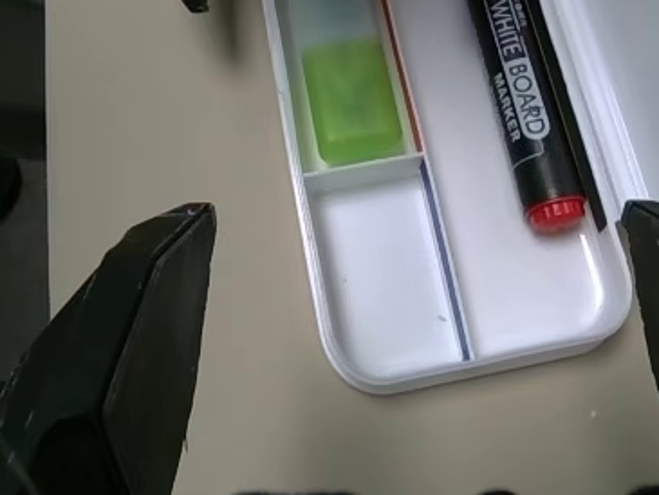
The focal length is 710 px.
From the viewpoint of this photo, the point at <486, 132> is 21.2 centimetres away.
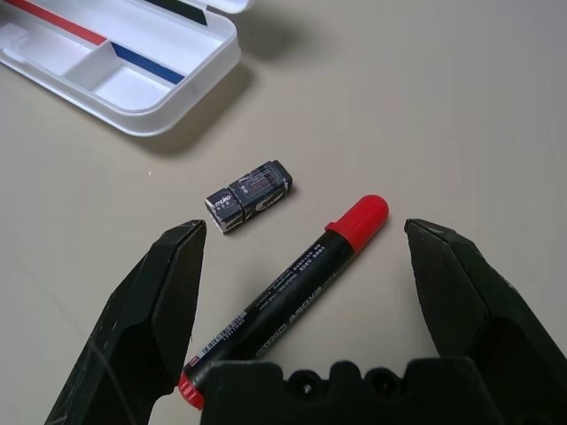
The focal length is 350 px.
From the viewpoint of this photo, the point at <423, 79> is 21.8 centimetres away.
